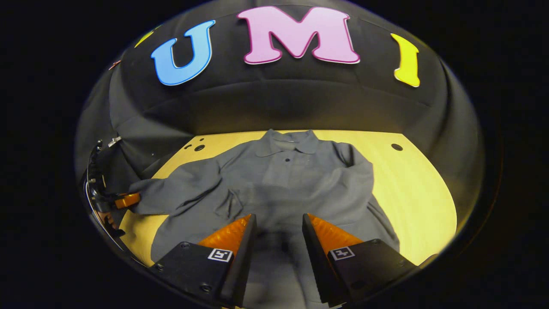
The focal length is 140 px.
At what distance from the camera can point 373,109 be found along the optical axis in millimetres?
432

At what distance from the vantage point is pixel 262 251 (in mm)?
186

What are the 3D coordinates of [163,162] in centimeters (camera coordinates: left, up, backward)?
(64.8, -3.2, -60.3)

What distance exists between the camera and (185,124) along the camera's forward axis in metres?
0.561

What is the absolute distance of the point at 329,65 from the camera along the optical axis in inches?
12.81

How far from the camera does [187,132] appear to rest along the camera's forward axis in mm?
606

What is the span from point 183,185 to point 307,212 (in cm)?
33.5

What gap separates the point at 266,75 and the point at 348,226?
1.726ft

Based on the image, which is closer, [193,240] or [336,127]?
[193,240]

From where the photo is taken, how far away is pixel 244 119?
553 millimetres

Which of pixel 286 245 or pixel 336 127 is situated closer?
pixel 286 245

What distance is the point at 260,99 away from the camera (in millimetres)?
468

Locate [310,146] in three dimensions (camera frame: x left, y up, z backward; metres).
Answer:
(-0.121, 0.045, -0.464)

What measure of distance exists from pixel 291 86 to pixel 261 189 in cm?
38.8

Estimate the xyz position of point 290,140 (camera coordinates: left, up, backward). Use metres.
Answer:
(-0.057, 0.072, -0.506)

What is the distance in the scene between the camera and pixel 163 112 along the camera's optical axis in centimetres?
48.8

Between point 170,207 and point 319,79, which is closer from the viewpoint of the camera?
point 170,207

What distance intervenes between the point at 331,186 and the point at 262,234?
177mm

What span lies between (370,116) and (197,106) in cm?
74.4

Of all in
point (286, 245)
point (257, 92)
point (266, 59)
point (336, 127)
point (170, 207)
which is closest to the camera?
point (286, 245)

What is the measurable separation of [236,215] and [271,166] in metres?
0.194

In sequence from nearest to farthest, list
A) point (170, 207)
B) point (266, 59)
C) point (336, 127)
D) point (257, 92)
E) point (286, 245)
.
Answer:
point (286, 245)
point (170, 207)
point (266, 59)
point (257, 92)
point (336, 127)

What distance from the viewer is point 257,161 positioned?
1.410 feet
